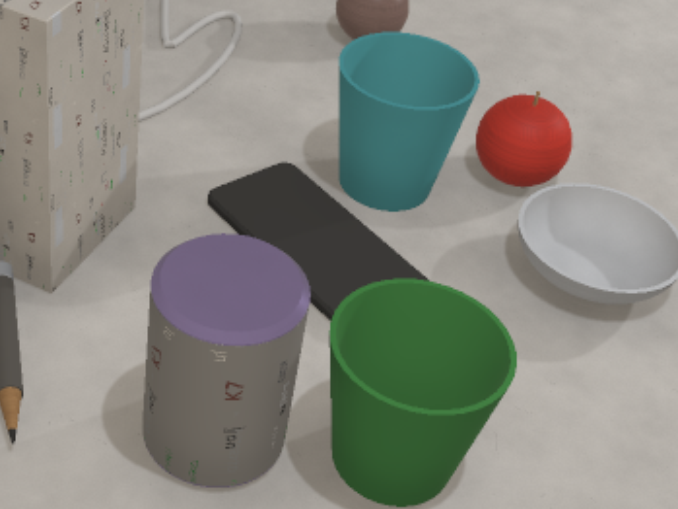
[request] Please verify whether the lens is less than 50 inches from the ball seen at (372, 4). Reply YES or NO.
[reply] YES
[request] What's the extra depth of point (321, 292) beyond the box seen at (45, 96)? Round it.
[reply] about 4 inches
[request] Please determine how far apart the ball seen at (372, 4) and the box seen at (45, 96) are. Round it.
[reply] about 14 inches
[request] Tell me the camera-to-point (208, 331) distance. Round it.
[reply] about 20 inches
